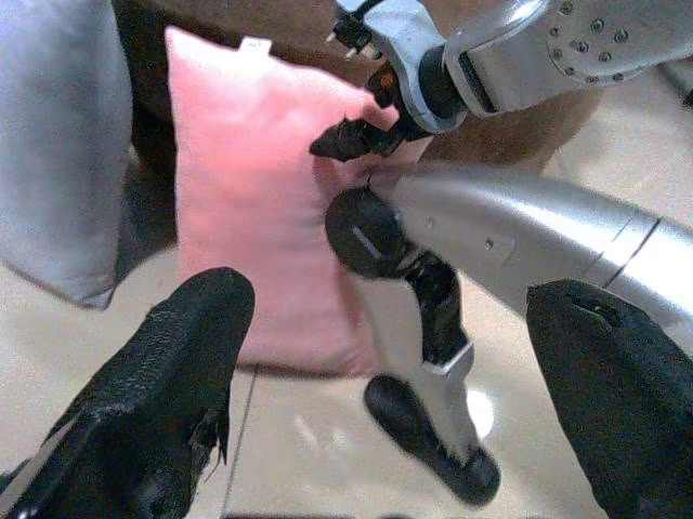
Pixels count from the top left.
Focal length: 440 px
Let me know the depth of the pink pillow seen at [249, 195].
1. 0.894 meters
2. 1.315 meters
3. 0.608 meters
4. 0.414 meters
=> 4.
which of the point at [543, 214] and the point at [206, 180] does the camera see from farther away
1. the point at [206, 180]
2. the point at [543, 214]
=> 1.
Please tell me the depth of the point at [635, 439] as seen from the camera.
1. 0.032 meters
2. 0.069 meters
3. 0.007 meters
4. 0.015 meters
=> 2.
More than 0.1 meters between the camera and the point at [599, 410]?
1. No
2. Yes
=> 1.
